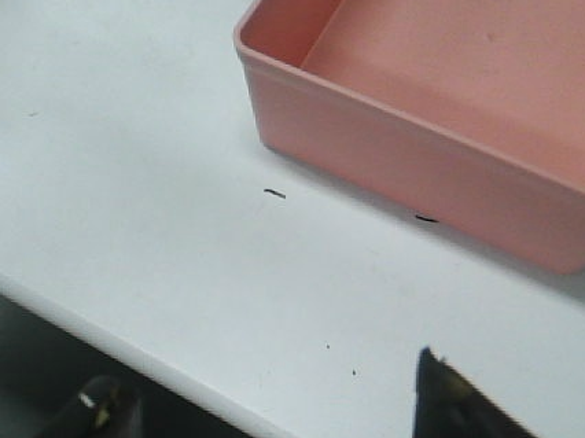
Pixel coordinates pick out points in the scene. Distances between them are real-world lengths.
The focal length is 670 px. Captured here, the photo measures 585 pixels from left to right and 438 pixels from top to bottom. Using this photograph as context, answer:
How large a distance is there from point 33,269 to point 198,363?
0.395ft

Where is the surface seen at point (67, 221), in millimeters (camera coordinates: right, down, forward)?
(-144, 2, 429)

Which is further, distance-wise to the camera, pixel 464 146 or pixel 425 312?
pixel 425 312

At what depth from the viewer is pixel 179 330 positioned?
400 mm

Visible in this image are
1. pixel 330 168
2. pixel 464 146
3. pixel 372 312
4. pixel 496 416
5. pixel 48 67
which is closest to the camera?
pixel 496 416

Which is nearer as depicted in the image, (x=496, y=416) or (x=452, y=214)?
(x=496, y=416)

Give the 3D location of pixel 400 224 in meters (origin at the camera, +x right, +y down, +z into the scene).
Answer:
(0.068, 0.004, 0.434)

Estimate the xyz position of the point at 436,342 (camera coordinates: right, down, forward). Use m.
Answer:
(0.084, 0.073, 0.400)

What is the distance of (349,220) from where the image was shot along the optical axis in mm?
435

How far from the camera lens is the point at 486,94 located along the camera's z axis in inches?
18.74

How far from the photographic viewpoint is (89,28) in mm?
500

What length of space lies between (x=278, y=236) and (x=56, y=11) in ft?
0.82

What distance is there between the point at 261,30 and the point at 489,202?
163 mm

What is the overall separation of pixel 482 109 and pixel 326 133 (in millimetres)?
132

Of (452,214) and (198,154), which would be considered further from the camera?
(198,154)

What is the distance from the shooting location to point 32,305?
1.338 ft

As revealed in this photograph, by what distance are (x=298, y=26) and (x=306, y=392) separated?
0.769ft

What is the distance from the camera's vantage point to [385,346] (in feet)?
1.31

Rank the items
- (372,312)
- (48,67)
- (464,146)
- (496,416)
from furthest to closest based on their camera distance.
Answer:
(48,67) → (372,312) → (464,146) → (496,416)

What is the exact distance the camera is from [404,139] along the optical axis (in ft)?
1.20

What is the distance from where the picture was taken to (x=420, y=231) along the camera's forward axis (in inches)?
17.00

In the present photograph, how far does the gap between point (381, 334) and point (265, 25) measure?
7.63 inches

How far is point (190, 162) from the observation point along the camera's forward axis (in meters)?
0.45
